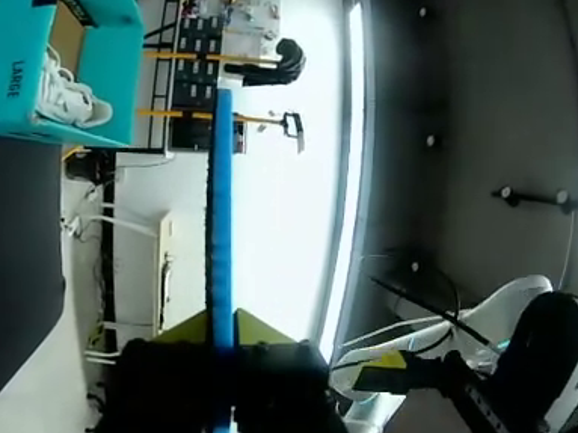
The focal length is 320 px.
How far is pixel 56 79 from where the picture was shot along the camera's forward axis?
1.047ft

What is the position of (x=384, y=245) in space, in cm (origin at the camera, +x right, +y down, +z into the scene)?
(108.0, 32.4, 347.3)

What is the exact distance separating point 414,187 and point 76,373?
12.869 feet

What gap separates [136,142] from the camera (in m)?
2.838

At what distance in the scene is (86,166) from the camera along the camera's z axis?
6.332ft

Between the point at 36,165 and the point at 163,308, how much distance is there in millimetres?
2585

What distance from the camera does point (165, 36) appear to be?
2619 mm

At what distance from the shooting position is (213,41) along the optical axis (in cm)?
245.6

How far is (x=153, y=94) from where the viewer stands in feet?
9.023

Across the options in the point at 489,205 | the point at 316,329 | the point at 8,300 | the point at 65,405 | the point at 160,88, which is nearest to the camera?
the point at 8,300

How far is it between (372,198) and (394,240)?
586 millimetres

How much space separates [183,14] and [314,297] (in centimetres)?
330.1

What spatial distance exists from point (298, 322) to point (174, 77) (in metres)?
2.941

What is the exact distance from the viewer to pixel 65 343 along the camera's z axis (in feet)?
6.345

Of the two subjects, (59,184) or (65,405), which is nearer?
(59,184)

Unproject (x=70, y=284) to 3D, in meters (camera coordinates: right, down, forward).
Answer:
(-1.727, 0.588, 2.082)

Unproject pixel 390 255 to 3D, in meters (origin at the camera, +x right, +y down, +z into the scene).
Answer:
(1.171, 0.449, 3.509)

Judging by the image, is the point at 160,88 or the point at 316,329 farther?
the point at 316,329

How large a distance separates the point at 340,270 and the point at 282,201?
3.083ft

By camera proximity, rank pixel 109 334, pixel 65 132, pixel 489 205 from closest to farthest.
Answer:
pixel 65 132 → pixel 489 205 → pixel 109 334

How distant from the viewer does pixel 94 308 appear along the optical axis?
264.8 cm

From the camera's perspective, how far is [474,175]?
2685mm

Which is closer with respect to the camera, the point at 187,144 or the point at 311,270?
the point at 187,144
